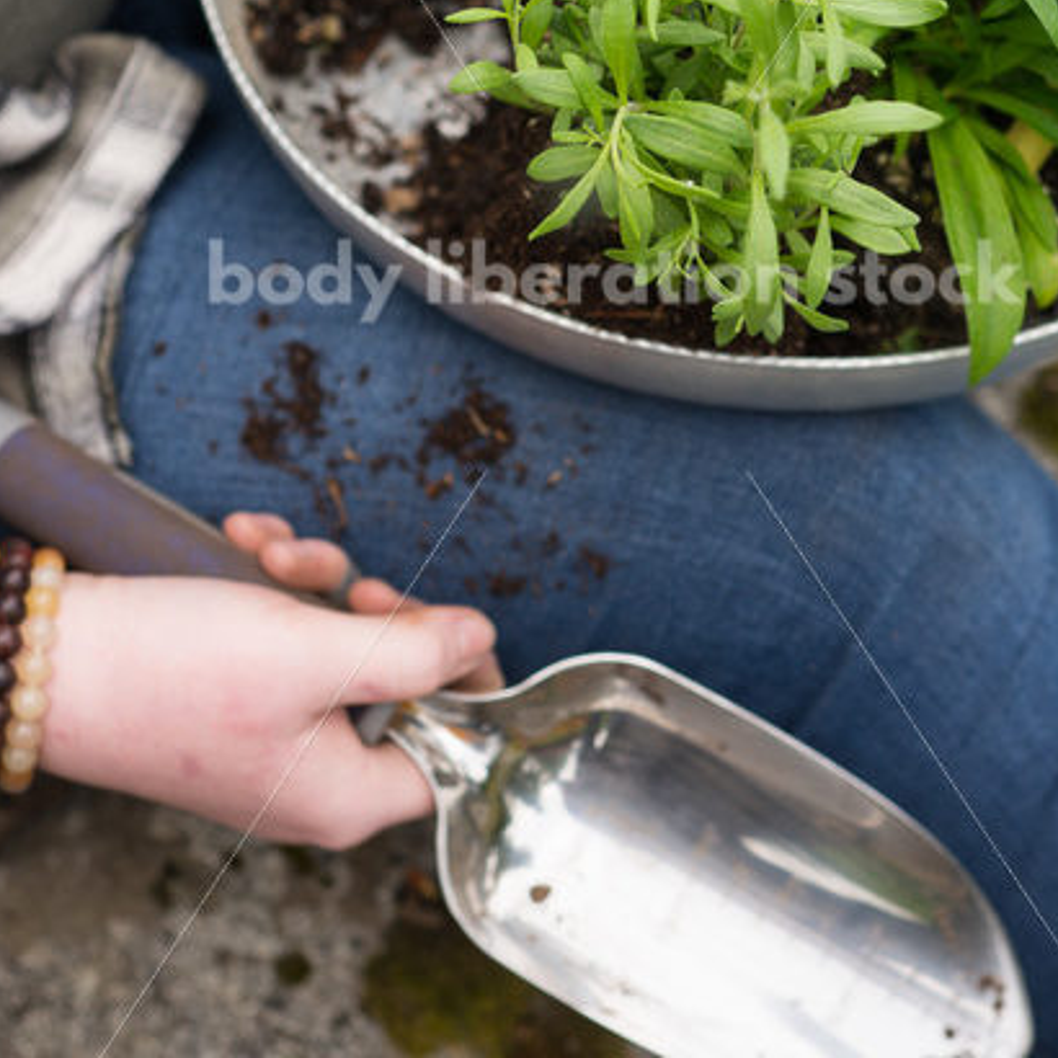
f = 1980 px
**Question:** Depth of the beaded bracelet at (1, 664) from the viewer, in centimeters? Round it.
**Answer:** 52 cm

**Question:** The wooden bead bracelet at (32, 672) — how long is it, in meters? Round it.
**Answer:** 0.07 m

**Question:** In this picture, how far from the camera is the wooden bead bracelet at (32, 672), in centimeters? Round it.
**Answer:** 52 cm

